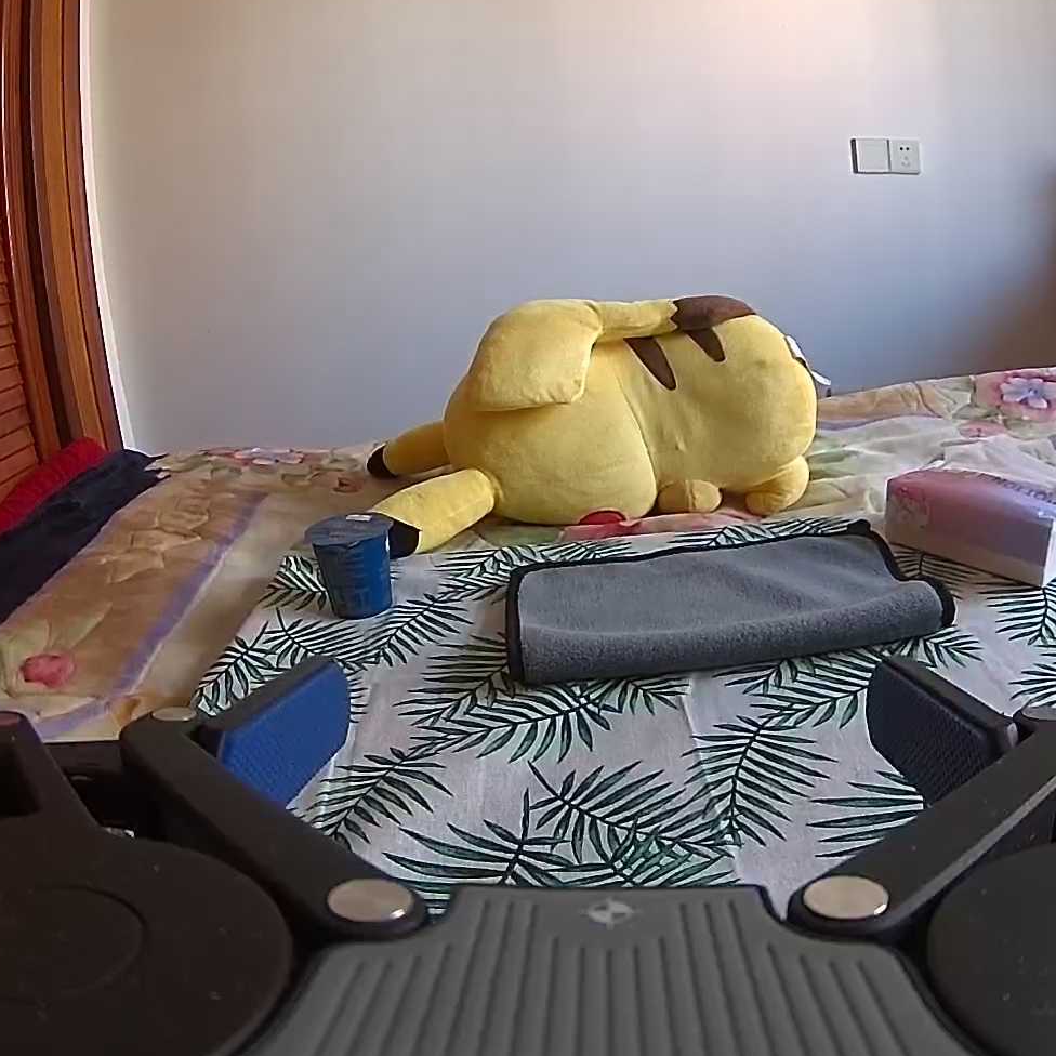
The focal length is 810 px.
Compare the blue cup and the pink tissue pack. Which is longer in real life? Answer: The pink tissue pack.
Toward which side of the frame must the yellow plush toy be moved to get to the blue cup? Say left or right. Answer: Left.
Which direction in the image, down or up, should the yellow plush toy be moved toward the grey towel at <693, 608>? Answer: Down.
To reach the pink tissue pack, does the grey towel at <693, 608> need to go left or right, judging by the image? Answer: Right.
